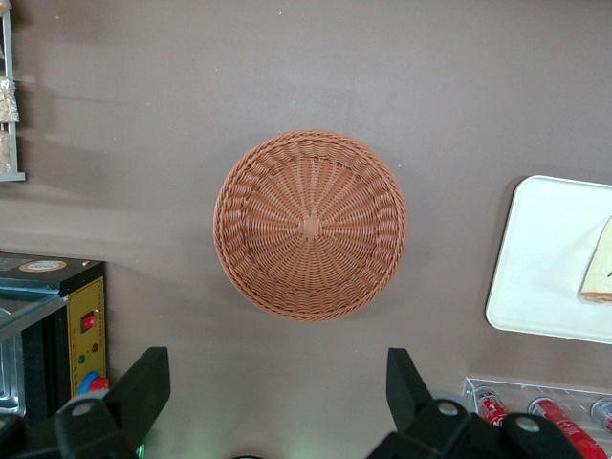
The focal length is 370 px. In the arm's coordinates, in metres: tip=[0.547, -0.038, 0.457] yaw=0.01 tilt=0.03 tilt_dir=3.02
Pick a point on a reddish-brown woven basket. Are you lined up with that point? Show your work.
Reddish-brown woven basket: pixel (311, 214)
Going straight down, the gripper lands at: (307, 222)
Error right in the image: about 0.006 m
Error up in the image: about 0.013 m
Image right, in the arm's axes = (cos(yaw), sin(yaw)) = (cos(0.01), sin(0.01)) = (1.000, 0.010)
Image up, in the arm's axes = (-sin(yaw), cos(yaw)) = (-0.010, 1.000)
Move = error right * image right + error up * image up = 0.006 * (1.000, 0.010) + 0.013 * (-0.010, 1.000) = (0.006, 0.013) m
New position = tip + move = (0.547, -0.038) + (0.006, 0.013) = (0.553, -0.025) m
Length of the move = sqrt(0.006^2 + 0.013^2) = 0.014 m
Lined up (within 0.02 m)? 0.014 < 0.02, so yes
